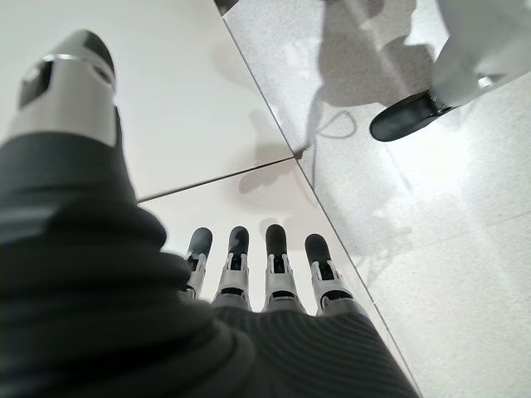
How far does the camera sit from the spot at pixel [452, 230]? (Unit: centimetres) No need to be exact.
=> That's 51cm.
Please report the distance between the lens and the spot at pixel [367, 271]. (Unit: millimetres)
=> Its depth is about 541mm.
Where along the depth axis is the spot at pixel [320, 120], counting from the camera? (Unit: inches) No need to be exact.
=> The spot at pixel [320, 120] sits about 22in away.
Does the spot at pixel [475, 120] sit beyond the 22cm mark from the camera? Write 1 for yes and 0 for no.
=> 1
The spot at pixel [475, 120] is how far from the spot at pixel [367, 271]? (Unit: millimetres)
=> Around 344mm.
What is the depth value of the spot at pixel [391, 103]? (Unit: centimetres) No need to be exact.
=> Somewhere near 52cm.
